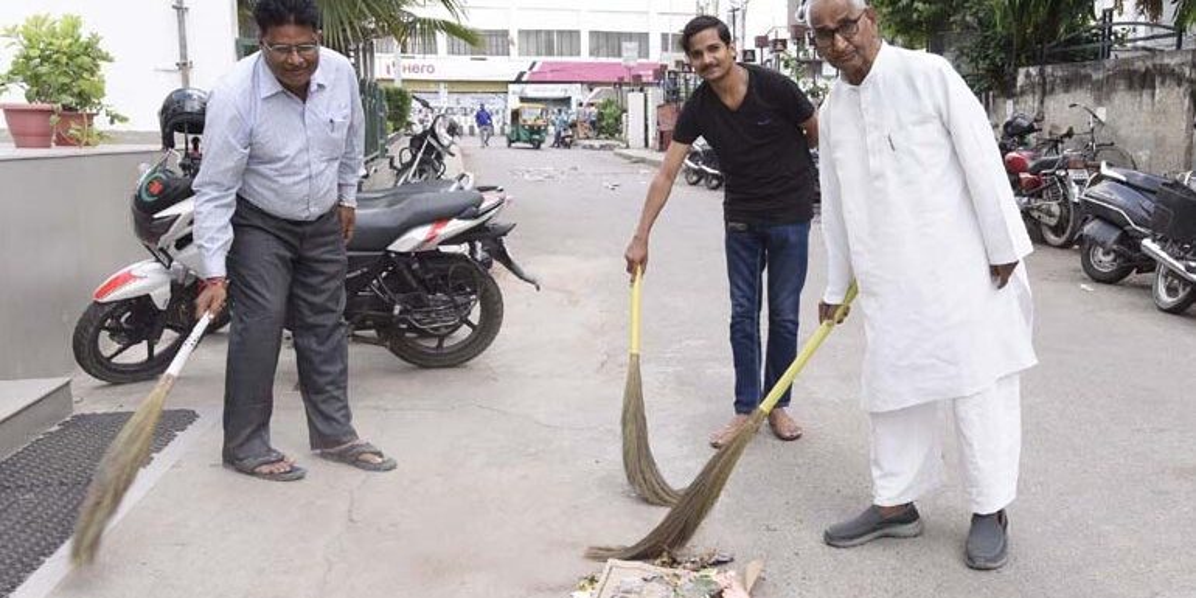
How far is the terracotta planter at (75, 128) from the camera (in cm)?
612.9
